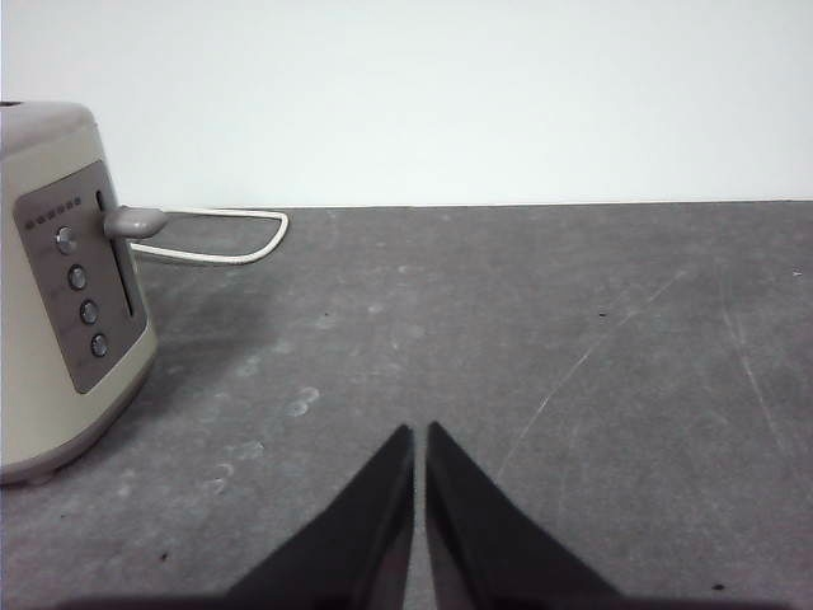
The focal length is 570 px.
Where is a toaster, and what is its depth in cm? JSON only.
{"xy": [80, 343], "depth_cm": 30.9}
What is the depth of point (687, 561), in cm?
26.0
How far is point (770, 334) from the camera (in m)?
0.43
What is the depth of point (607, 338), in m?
0.43
